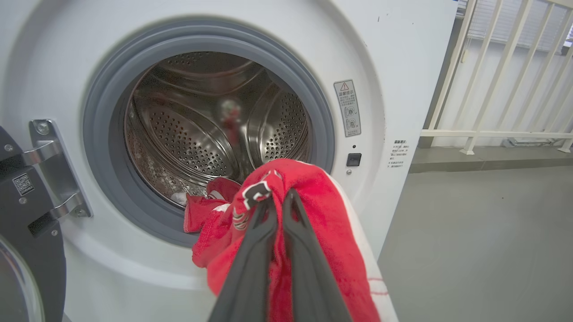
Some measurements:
The camera depth at the white railing at (x=493, y=90) is 141.3 cm.
The steel drum at (x=193, y=133) sits 63.4 cm from the camera.
Looking through the camera, the spot at (x=184, y=88) is about 56.6 cm away.
Measured from the camera, the spot at (x=53, y=239) is 24.9 cm away.
The camera sees the spot at (x=62, y=235) at a depth of 26.4 cm.
In this image, the spot at (x=448, y=247) is behind the spot at (x=97, y=65) by roughly 59.8 cm.
